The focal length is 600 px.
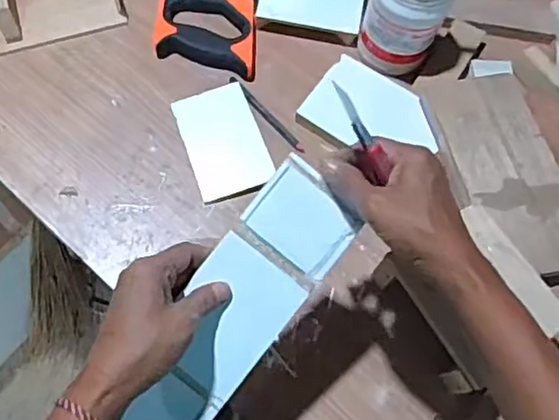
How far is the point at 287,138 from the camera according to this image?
643mm

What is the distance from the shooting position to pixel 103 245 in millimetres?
582

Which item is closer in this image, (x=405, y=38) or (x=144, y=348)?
(x=144, y=348)

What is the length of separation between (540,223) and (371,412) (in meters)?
0.231

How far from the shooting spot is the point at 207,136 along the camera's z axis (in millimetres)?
632

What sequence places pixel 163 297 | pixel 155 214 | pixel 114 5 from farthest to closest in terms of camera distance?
pixel 114 5 > pixel 155 214 > pixel 163 297

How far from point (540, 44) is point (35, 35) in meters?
0.581

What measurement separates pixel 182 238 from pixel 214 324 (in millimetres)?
175

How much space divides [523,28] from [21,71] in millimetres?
587

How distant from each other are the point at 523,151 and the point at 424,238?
0.933ft

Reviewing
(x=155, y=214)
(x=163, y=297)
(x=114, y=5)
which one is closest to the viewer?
(x=163, y=297)

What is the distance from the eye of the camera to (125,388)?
0.361m

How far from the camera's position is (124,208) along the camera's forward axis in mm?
598

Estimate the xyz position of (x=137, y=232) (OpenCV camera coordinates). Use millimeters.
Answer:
(-142, 21, 591)

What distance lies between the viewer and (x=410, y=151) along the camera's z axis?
1.335 ft

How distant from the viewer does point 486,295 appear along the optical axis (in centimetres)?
36.8

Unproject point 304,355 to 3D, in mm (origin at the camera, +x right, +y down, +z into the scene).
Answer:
(20, 127, 559)

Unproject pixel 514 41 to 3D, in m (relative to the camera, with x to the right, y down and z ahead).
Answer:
(0.263, -0.193, 0.697)

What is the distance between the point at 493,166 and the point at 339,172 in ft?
0.801

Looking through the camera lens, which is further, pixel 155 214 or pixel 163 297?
pixel 155 214

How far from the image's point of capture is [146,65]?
66.2 cm

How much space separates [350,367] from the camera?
563mm
